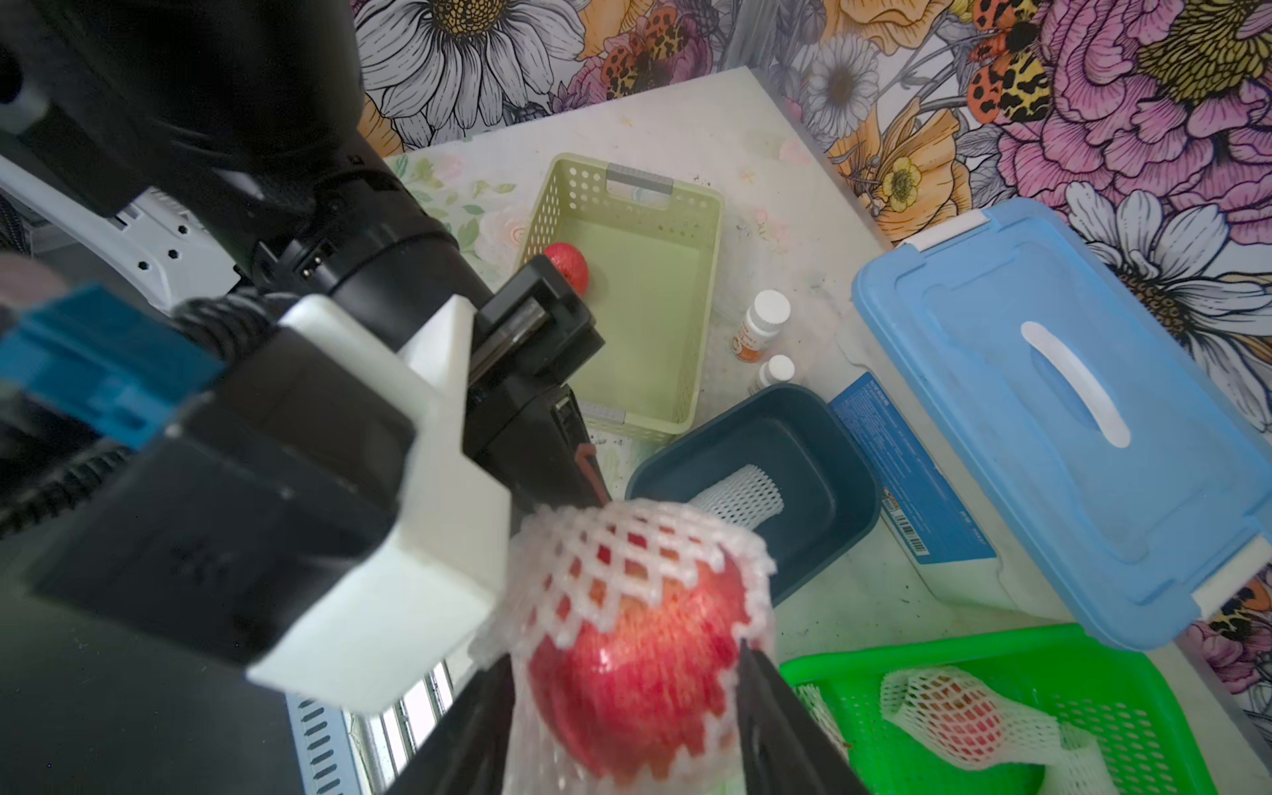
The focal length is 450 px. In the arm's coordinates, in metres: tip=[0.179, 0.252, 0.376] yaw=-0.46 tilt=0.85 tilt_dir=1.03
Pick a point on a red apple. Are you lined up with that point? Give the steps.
Red apple: at (640, 660)
Going straight down, the gripper lands at: (627, 669)
Offset right in the image ≈ 0.003 m
Offset up in the image ≈ 0.003 m
Image right, in the arm's axes = (cos(yaw), sin(yaw)) = (cos(-0.46), sin(-0.46)) = (0.896, -0.444)
Image up, in the arm's axes = (-sin(yaw), cos(yaw)) = (0.444, 0.896)
Move = offset right × image right + offset up × image up = 0.003 × (0.896, -0.444) + 0.003 × (0.444, 0.896) = (0.004, 0.001) m
Target = tip + move = (0.179, 0.252) + (0.004, 0.001) = (0.183, 0.253) m
Distance to move = √(0.004² + 0.001²) = 0.004 m
Lined up (within 0.02 m)? 0.004 < 0.02, so yes
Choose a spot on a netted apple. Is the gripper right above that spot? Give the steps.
Netted apple: at (957, 715)
Going straight down, the gripper lands at: (627, 669)
Offset right in the image ≈ 0.318 m
Offset up in the image ≈ -0.066 m
Image right, in the arm's axes = (cos(yaw), sin(yaw)) = (cos(-0.46), sin(-0.46)) = (0.896, -0.444)
Image up, in the arm's axes = (-sin(yaw), cos(yaw)) = (0.444, 0.896)
Move = offset right × image right + offset up × image up = 0.318 × (0.896, -0.444) + (-0.066) × (0.444, 0.896) = (0.256, -0.200) m
Target = tip + move = (0.179, 0.252) + (0.256, -0.200) = (0.435, 0.052) m
Distance to move = √(0.256² + (-0.200)²) = 0.325 m
Lined up (within 0.02 m)? 0.325 ≥ 0.02, so no
